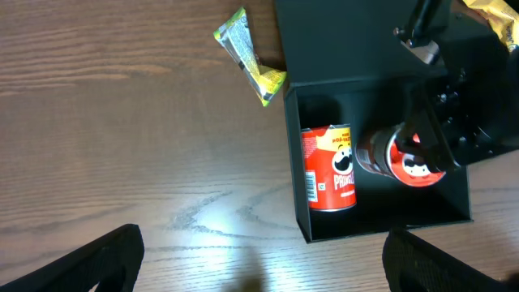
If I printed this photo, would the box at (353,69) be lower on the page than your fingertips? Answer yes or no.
No.
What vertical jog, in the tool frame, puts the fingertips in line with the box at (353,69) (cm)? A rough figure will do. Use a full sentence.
In end-effector coordinates, the vertical delta from the gripper's pointing axis to the box at (353,69) is 2 cm up.
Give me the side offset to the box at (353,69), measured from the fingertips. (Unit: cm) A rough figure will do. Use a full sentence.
The lateral offset of the box at (353,69) from the gripper fingertips is 10 cm to the right.
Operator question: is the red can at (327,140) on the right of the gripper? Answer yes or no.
Yes.
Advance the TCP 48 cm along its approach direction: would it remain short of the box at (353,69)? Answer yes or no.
No.
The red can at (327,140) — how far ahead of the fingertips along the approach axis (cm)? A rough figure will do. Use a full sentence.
For the fingertips to be even with the red can at (327,140), the arm must advance 21 cm.
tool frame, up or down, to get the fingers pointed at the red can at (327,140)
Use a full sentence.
For pointing at the red can at (327,140), the required vertical shift in the end effector's frame is down.
